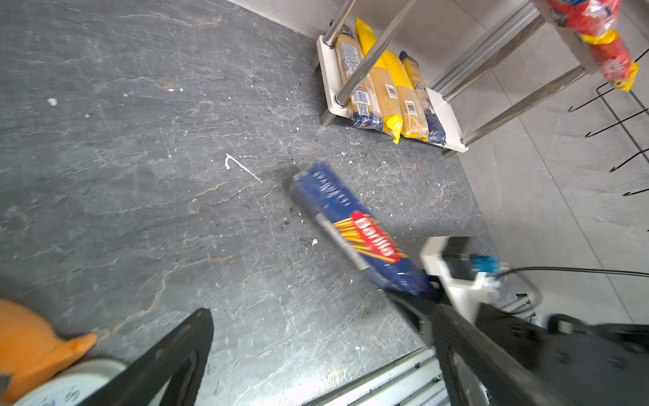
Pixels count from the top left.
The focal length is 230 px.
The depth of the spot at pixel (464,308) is 24.7 cm.
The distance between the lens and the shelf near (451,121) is 71.0 cm.
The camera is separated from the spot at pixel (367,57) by 37.5 cm.
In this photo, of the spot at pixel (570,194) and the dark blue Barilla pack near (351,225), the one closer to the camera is the dark blue Barilla pack near (351,225).
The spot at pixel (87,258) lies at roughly 24.0 cm from the camera.
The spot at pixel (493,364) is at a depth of 6.3 cm.
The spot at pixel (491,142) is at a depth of 76.0 cm.
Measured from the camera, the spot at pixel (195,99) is 37.2 cm away.
